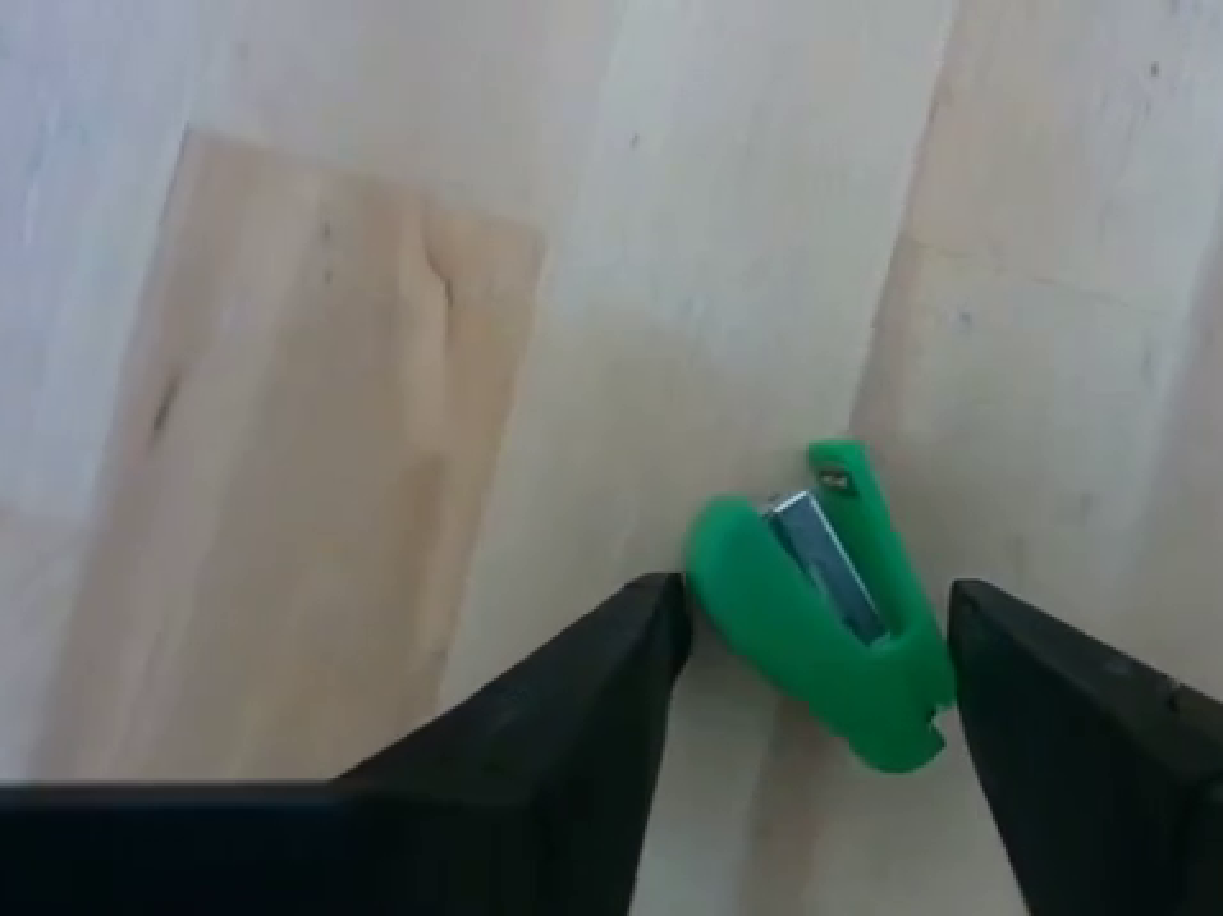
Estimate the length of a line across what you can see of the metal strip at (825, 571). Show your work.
Real size ≈ 2.1 cm
Endpoints: (785, 498), (866, 643)
Size in pixels = √((866 − 785)² + (643 − 498)²) = 166 px
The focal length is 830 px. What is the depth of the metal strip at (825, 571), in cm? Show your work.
Distance = focal length × real size ÷ size in pixels = 830 × 2.1 ÷ 166 = 10.5 cm
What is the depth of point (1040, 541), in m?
0.131
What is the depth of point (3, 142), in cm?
10.3
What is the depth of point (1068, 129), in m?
0.122
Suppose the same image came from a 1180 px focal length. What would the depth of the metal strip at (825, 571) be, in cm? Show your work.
Distance = focal length × real size ÷ size in pixels = 1180 × 2.1 ÷ 166 = 14.9 cm
